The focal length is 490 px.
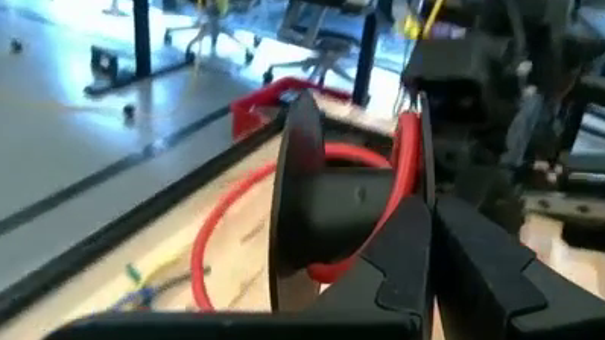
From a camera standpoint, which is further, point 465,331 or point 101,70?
point 101,70

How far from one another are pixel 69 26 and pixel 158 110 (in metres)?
1.626

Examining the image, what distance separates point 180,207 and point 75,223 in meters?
1.491

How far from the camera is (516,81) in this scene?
259 millimetres

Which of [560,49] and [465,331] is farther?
[560,49]

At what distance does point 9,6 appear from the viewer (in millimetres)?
4146

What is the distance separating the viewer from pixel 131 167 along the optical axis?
230.7 cm

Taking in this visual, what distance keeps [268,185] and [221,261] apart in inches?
6.21

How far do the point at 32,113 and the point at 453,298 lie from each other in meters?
2.930

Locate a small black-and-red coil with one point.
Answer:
(301, 198)

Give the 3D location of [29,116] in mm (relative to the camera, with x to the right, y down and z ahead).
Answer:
(-1333, -275, 2643)

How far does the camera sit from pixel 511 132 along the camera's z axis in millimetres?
273

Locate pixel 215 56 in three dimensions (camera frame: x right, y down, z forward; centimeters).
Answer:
(-62.3, -83.1, 367.8)

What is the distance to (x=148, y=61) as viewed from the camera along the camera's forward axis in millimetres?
3180

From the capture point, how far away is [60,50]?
136.06 inches

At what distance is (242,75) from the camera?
3435 mm

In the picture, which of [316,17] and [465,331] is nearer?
[465,331]

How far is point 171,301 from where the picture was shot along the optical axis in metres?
0.490
